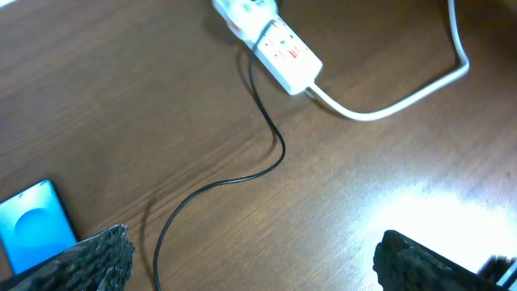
Give me the side offset to the phone located at (36, 233), measured from the fingertips. Answer in a sentence.

Relative to the jaws, the side-to-side position of the phone located at (36, 233) is 268 mm to the left.

Tell me the along-axis distance from the gripper's tips to the phone located at (36, 233). Answer in a sentence.

The approach depth from the fingertips to the phone located at (36, 233) is about 169 mm.

